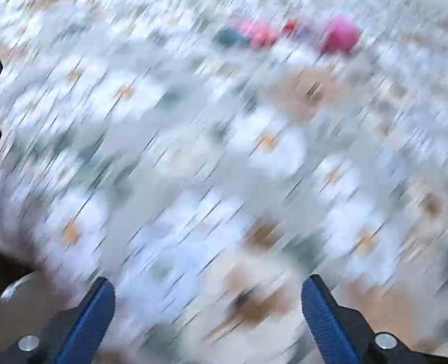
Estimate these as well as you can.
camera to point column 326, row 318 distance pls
0.090 metres

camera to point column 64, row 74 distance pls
0.318 metres

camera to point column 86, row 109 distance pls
0.287 metres

